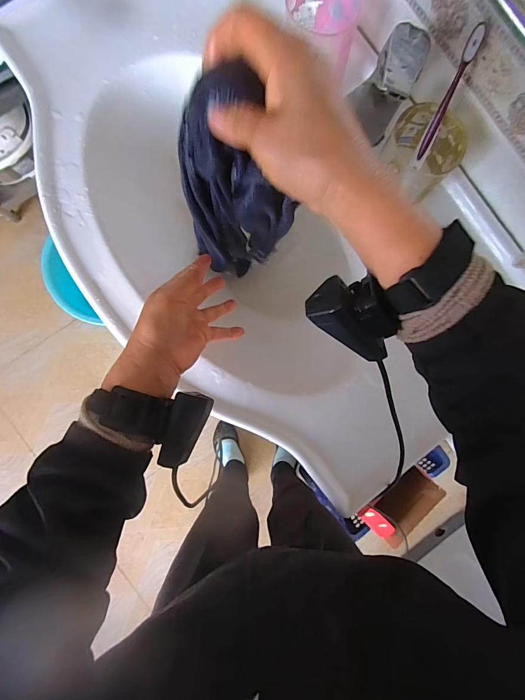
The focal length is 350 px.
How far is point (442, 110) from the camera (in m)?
0.379
